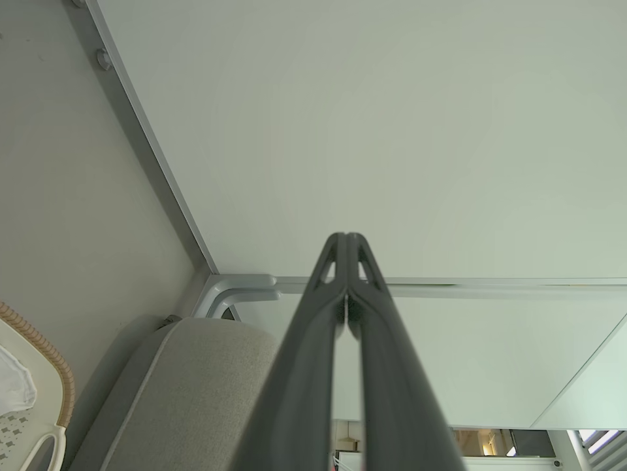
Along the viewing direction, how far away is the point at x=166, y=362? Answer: 656 mm.
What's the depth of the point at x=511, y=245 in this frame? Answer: 741 mm.
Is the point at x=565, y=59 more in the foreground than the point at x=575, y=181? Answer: Yes.
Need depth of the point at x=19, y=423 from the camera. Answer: 392 mm.
